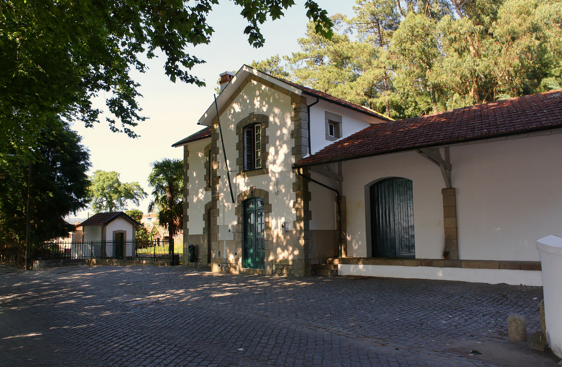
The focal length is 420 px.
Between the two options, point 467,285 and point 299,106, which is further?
point 299,106

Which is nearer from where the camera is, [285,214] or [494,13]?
[285,214]

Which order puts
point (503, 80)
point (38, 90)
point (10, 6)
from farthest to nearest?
point (503, 80) > point (38, 90) > point (10, 6)

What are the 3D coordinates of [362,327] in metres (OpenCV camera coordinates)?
(1.28, 2.27, 6.63)

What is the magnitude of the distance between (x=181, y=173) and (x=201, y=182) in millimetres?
5598

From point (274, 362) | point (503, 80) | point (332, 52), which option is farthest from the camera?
point (332, 52)

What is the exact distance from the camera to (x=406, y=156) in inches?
496

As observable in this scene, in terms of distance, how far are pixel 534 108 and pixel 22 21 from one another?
12244 mm

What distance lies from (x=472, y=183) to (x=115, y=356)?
9.52 m

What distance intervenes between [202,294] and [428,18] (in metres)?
22.6

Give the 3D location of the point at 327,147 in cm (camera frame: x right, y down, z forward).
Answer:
(154, -120, 1396)

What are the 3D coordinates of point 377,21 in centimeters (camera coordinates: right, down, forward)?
(720, -1210, 3145)

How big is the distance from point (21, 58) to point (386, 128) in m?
10.5

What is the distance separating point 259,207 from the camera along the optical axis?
14594mm

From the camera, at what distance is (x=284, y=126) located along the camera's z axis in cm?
1395

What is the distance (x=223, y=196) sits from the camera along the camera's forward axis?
51.4ft

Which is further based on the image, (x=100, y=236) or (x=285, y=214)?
(x=100, y=236)

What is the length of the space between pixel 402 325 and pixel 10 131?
37.0 feet

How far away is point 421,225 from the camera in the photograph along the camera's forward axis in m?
12.1

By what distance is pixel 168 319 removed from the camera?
25.1 feet

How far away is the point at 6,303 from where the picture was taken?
10422mm

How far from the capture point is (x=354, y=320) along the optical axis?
708 cm

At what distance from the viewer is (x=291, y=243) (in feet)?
43.9
